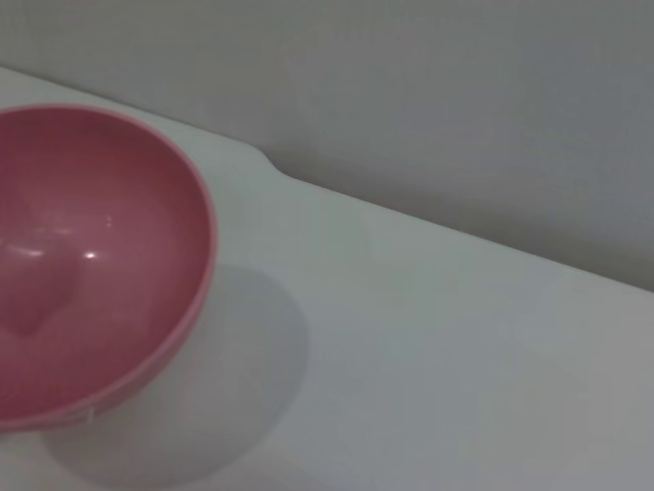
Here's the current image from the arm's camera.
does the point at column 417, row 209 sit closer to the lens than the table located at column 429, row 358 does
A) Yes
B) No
B
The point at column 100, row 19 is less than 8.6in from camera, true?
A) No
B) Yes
A
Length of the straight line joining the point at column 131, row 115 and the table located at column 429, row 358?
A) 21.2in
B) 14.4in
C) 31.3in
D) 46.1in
B
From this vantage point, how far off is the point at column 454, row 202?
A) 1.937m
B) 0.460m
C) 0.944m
B
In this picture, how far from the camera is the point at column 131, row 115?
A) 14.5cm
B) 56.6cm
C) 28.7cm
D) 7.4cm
B
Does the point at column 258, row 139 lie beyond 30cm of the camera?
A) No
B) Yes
B
